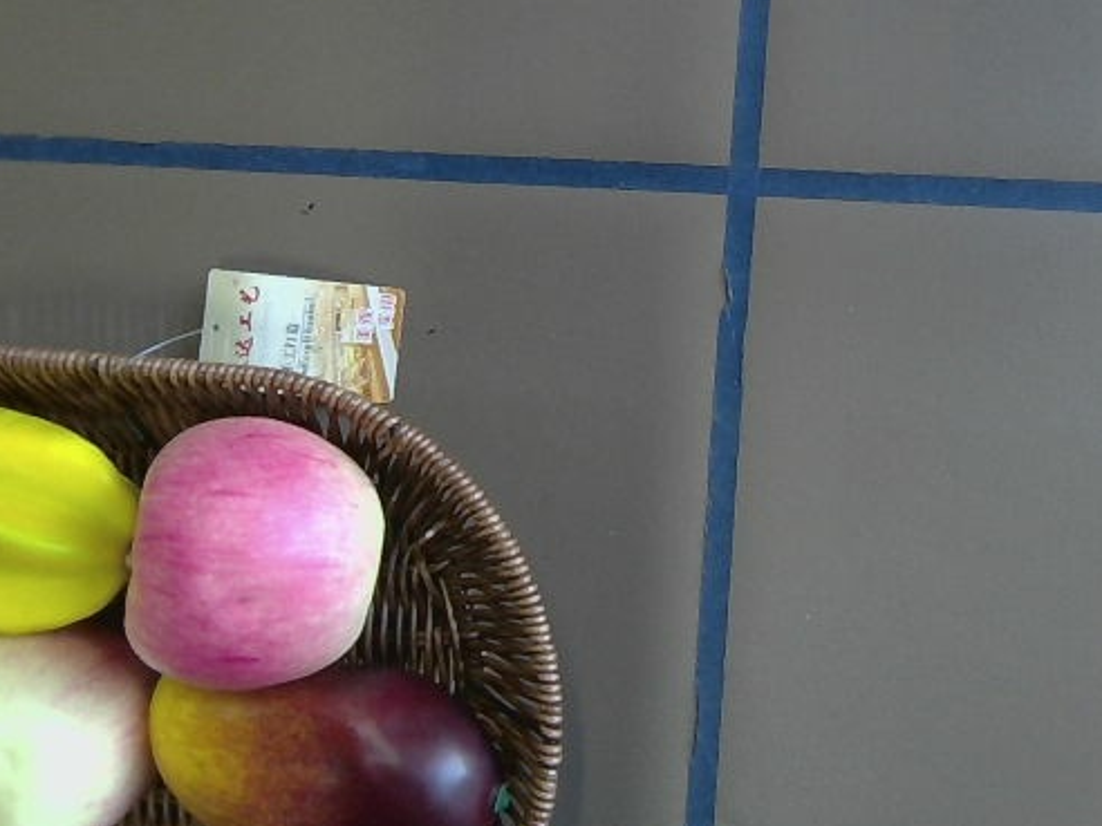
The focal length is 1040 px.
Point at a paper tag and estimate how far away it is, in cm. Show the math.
Pixel: (301, 330)
Edges: (202, 320), (399, 347)
Apparent size = √((399 − 202)² + (347 − 320)²) = 199 px
Actual size ≈ 7.2 cm
Depth = focal length × actual size / apparent size = 1040 × 7.2 / 199 = 37.6 cm
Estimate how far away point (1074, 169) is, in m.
0.350
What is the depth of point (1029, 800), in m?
0.354
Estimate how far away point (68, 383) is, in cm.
35.1
